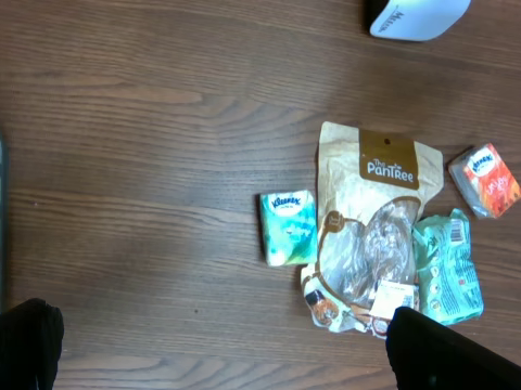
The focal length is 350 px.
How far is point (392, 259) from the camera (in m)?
0.375
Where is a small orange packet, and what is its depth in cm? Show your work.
Position in the image: (481, 173)
Edge pixels: (466, 153), (505, 211)
Apparent size = √((505 − 466)² + (211 − 153)²) = 70 px
Actual size ≈ 8.2 cm
Distance = focal length × actual size ÷ apparent size = 350 × 8.2 ÷ 70 = 41.0 cm
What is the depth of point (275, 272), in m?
0.388
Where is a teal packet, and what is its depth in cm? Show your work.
Position in the image: (452, 303)
Edge pixels: (435, 216), (454, 322)
Apparent size = √((454 − 435)² + (322 − 216)²) = 108 px
Actual size ≈ 11.8 cm
Distance = focal length × actual size ÷ apparent size = 350 × 11.8 ÷ 108 = 38.2 cm
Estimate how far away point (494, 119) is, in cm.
43.4
